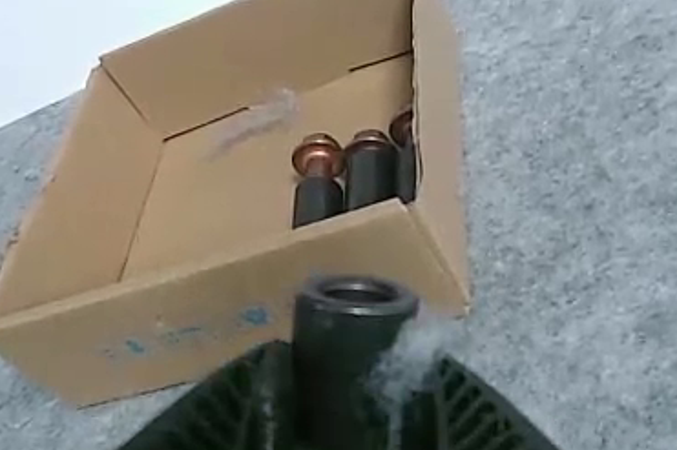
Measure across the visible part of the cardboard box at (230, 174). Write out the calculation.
Real size ≈ 15.7 cm
Endpoints: (18, 228), (459, 116)
Apparent size = √((459 - 18)² + (228 - 116)²) = 455 px
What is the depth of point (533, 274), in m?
0.237
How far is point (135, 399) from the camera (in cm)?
28.0
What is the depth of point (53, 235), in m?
0.294
